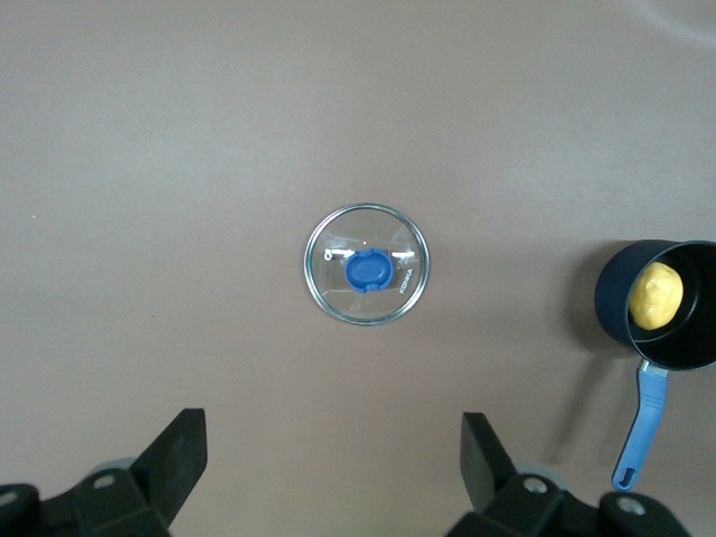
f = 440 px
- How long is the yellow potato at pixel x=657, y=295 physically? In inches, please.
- It's 3.4 inches long.
